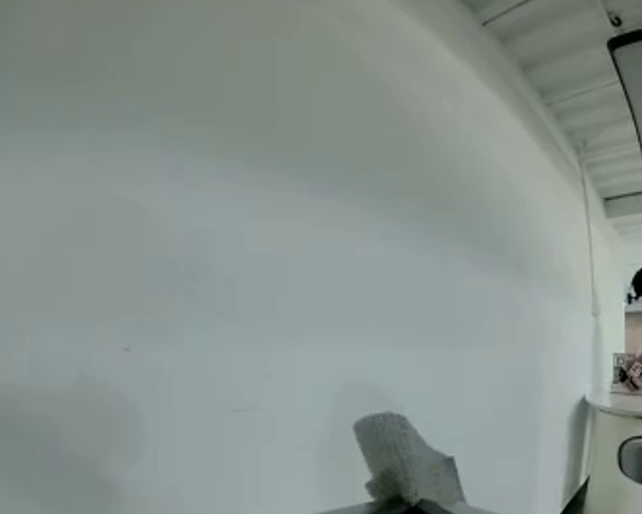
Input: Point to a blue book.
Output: I don't see a blue book.
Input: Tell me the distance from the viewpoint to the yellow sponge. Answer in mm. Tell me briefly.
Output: This image doesn't seem to have a yellow sponge in it.
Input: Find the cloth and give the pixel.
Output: <408, 460>
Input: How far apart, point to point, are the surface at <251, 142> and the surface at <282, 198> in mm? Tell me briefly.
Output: Looks like 114 mm.
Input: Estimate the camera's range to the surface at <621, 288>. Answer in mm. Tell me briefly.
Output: Depth: 2412 mm.
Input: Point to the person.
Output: I'd need a view that shows the person, and this one doesn't.
